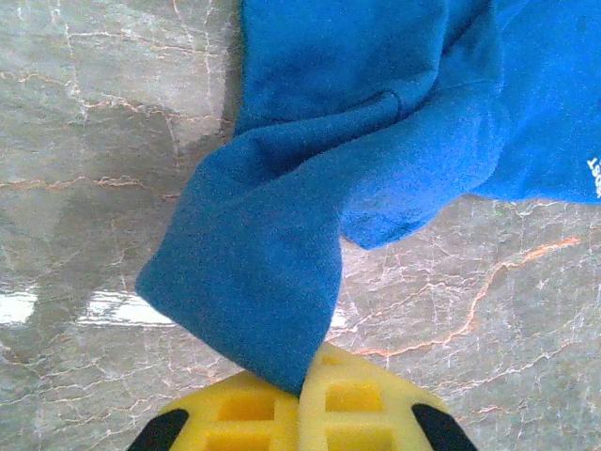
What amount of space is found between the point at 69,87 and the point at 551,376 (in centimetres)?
34.1

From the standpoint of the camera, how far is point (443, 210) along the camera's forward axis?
7.63 inches

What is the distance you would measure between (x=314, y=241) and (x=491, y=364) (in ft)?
0.71

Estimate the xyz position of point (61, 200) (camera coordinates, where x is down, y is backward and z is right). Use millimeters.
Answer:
(-9, -127, -81)

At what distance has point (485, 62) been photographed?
15.3 centimetres

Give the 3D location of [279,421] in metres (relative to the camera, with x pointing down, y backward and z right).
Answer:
(0.033, -0.062, -0.003)

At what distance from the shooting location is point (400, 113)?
0.452 ft

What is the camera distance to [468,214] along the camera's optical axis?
0.662 ft

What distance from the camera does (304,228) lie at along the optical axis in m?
0.09

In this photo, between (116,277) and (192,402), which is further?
(116,277)

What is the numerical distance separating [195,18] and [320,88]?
5.2 cm

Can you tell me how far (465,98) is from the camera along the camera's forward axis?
138 mm

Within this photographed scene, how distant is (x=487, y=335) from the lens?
231 millimetres

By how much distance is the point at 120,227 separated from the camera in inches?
5.36

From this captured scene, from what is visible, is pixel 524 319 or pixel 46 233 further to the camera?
pixel 524 319

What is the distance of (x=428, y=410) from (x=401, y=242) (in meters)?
0.13

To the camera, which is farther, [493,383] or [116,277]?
[493,383]
